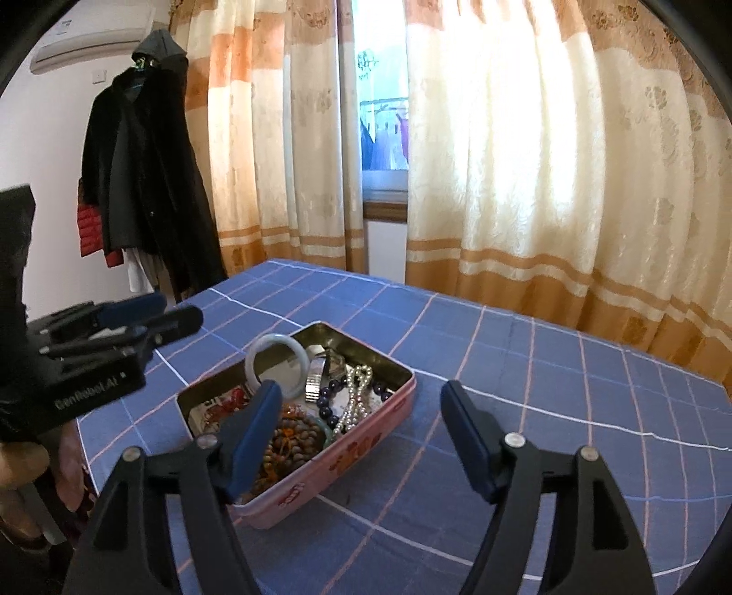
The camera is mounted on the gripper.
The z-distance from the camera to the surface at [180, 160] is 30.3in.
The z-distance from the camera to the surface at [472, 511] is 6.6in.
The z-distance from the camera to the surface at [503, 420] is 9.7in.
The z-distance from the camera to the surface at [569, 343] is 13.3in.
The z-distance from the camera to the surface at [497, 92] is 18.2in.
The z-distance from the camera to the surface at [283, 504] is 6.5in.
